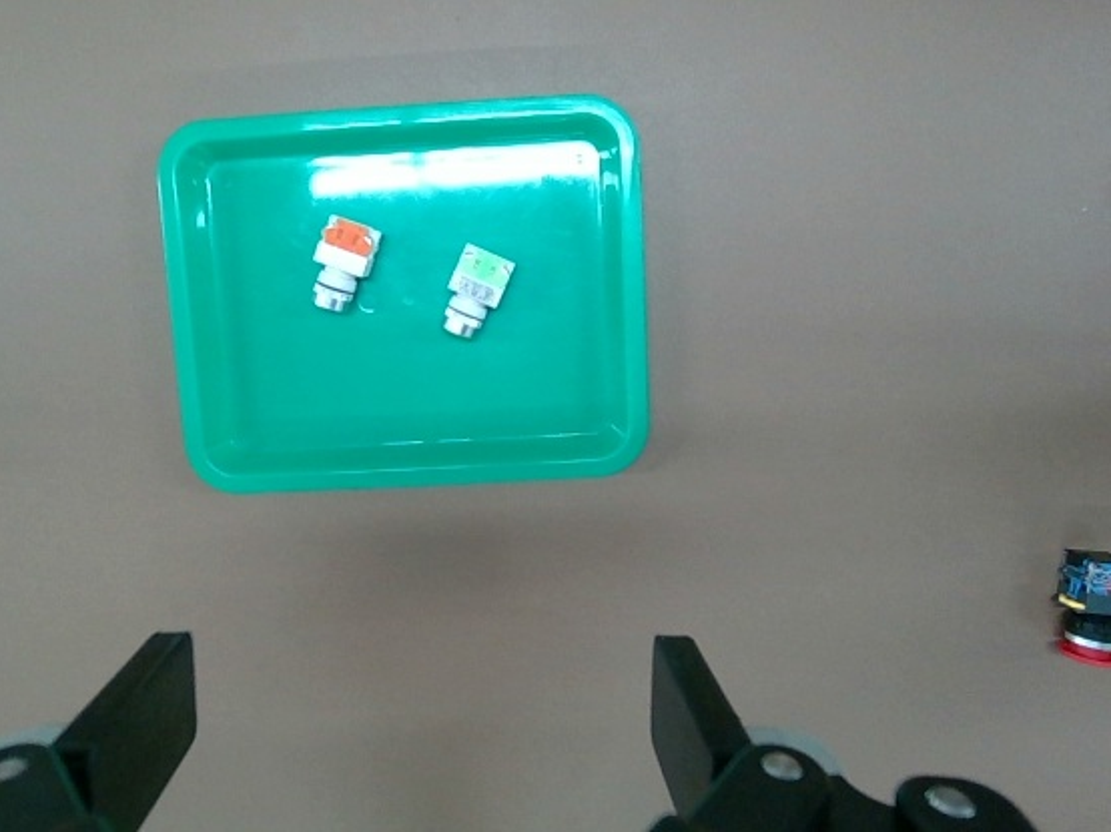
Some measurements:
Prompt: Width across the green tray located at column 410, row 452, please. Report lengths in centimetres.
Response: 33.1 cm

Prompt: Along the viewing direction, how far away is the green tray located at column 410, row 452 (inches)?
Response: 22.5 in

